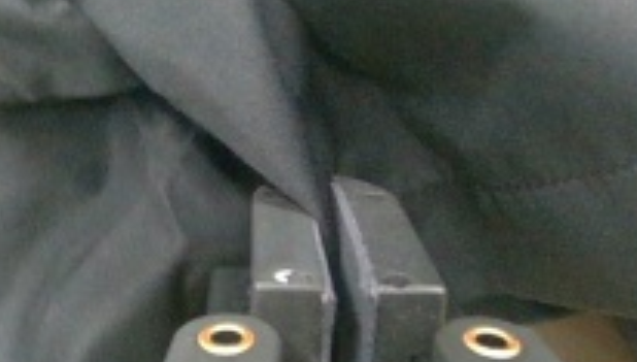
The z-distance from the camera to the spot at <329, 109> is 13.9 cm.
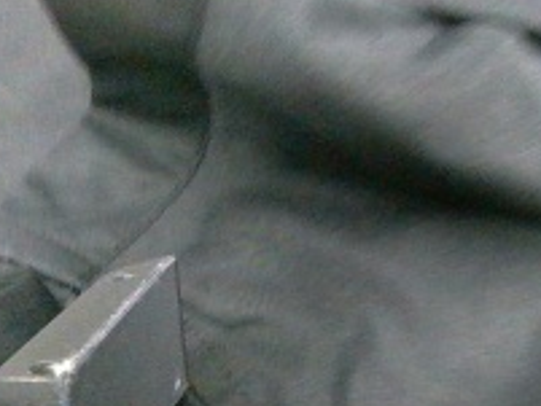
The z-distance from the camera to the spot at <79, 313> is 8.2 cm.
